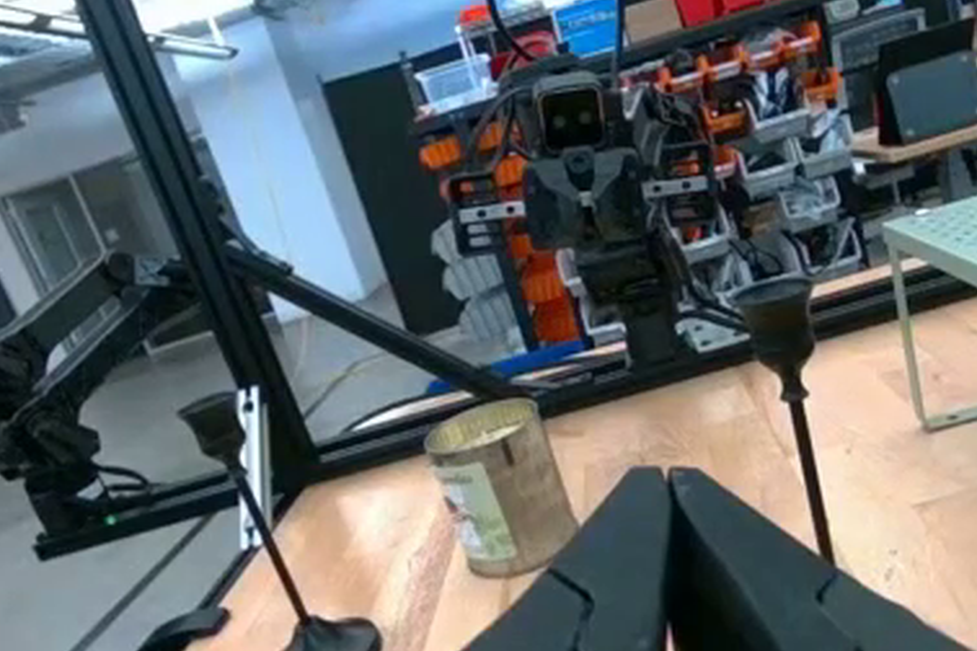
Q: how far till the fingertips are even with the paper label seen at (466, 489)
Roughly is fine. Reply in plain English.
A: The forward offset of the paper label seen at (466, 489) from the gripper's fingertips along the tool axis is 35 cm.
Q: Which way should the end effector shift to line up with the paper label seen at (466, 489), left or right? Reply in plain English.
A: Relative to my fingers, the paper label seen at (466, 489) is on my left.
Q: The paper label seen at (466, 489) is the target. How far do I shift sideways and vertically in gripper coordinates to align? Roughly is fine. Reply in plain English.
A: To line the gripper up with the paper label seen at (466, 489) in its own frame, it should move 8 cm left and 20 cm down.
